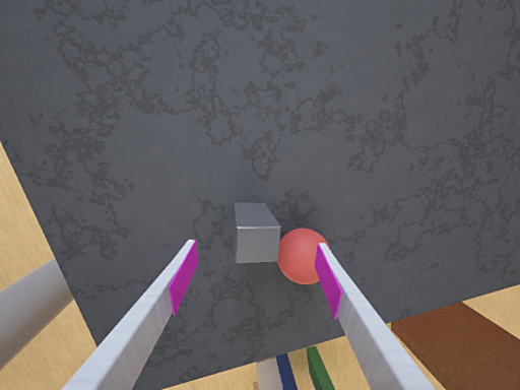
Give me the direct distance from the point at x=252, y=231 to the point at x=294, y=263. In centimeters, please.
Roughly 6 centimeters.

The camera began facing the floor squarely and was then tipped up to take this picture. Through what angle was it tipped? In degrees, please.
Roughly 16 degrees.

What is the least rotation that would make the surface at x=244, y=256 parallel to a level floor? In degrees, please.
Roughly 0 degrees.

